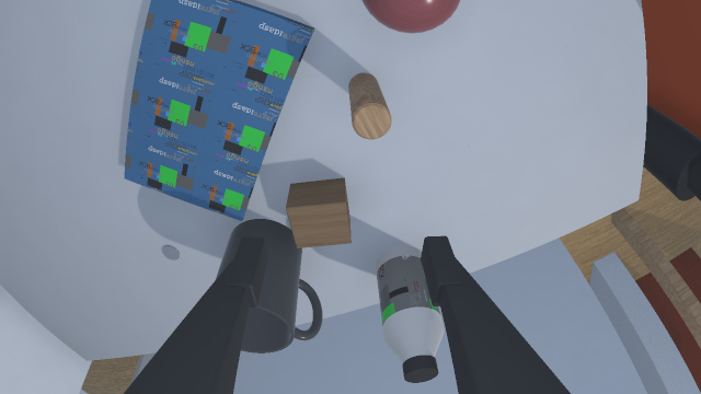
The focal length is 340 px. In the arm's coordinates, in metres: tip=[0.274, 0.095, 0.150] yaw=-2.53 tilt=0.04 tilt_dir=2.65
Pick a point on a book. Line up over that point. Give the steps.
Book: pixel (209, 99)
Where the gripper would land: (340, 72)
Offset right in the image ~ -0.102 m
Offset up in the image ~ -0.011 m
Image right, in the arm's axes = (cos(yaw), sin(yaw)) = (cos(-2.53), sin(-2.53)) = (-0.819, -0.574)
Image up, in the arm's axes = (-sin(yaw), cos(yaw)) = (0.574, -0.819)
Move = offset right * image right + offset up * image up = -0.102 * (-0.819, -0.574) + (-0.011) * (0.574, -0.819) = (0.077, 0.068) m
Target = tip + move = (0.274, 0.095) + (0.077, 0.068) = (0.351, 0.163) m
Distance to move = sqrt(0.077**2 + 0.068**2) = 0.103 m
Lined up to begin with (within 0.02 m)? 0.103 >= 0.02, so no
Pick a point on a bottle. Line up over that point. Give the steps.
Bottle: pixel (409, 313)
Where the gripper would land: (340, 72)
Offset right in the image ~ 0.059 m
Offset up in the image ~ -0.182 m
Image right, in the arm's axes = (cos(yaw), sin(yaw)) = (cos(-2.53), sin(-2.53)) = (-0.819, -0.574)
Image up, in the arm's axes = (-sin(yaw), cos(yaw)) = (0.574, -0.819)
Move = offset right * image right + offset up * image up = 0.059 * (-0.819, -0.574) + (-0.182) * (0.574, -0.819) = (-0.153, 0.115) m
Target = tip + move = (0.274, 0.095) + (-0.153, 0.115) = (0.121, 0.210) m
Distance to move = sqrt((-0.153)**2 + 0.115**2) = 0.191 m
Lined up to begin with (within 0.02 m)? 0.191 >= 0.02, so no
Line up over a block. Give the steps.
Block: pixel (319, 212)
Where the gripper would land: (340, 72)
Offset right in the image ~ -0.018 m
Offset up in the image ~ -0.106 m
Image right, in the arm's axes = (cos(yaw), sin(yaw)) = (cos(-2.53), sin(-2.53)) = (-0.819, -0.574)
Image up, in the arm's axes = (-sin(yaw), cos(yaw)) = (0.574, -0.819)
Move = offset right * image right + offset up * image up = -0.018 * (-0.819, -0.574) + (-0.106) * (0.574, -0.819) = (-0.046, 0.097) m
Target = tip + move = (0.274, 0.095) + (-0.046, 0.097) = (0.228, 0.192) m
Distance to move = sqrt((-0.046)**2 + 0.097**2) = 0.107 m
Lined up to begin with (within 0.02 m)? 0.107 >= 0.02, so no
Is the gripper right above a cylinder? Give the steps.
Cylinder: pixel (368, 107)
Where the gripper would land: (340, 72)
Offset right in the image ~ 0.016 m
Offset up in the image ~ -0.001 m
Image right, in the arm's axes = (cos(yaw), sin(yaw)) = (cos(-2.53), sin(-2.53)) = (-0.819, -0.574)
Image up, in the arm's axes = (-sin(yaw), cos(yaw)) = (0.574, -0.819)
Move = offset right * image right + offset up * image up = 0.016 * (-0.819, -0.574) + (-0.001) * (0.574, -0.819) = (-0.014, -0.008) m
Target = tip + move = (0.274, 0.095) + (-0.014, -0.008) = (0.260, 0.087) m
Distance to move = sqrt((-0.014)**2 + (-0.008)**2) = 0.016 m
Lined up (within 0.02 m)? 0.016 < 0.02, so yes
